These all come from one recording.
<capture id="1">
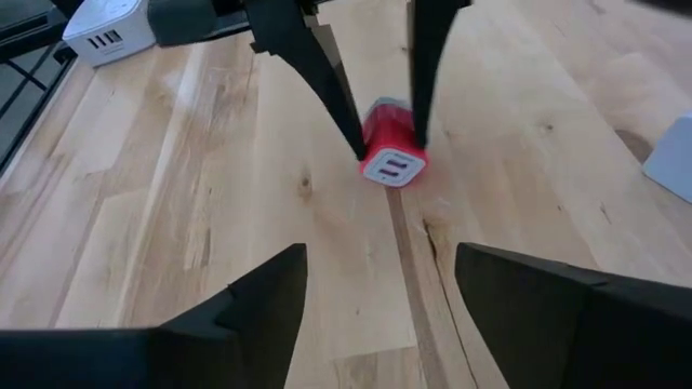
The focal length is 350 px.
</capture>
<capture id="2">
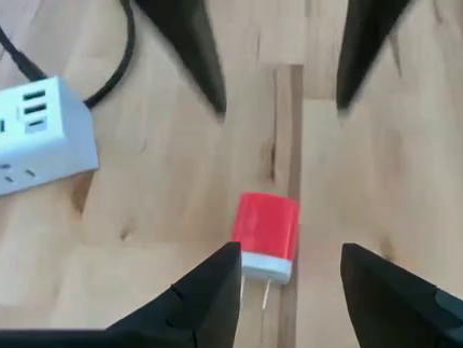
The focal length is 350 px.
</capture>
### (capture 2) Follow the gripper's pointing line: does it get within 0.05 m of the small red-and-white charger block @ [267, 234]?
Yes.

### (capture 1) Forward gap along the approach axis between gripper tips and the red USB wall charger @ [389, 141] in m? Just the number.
0.09

